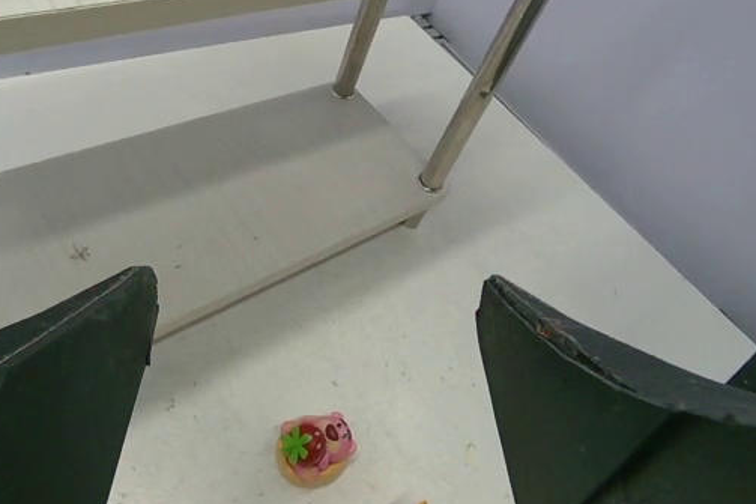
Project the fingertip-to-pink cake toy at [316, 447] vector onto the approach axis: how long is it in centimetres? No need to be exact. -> ~6 centimetres
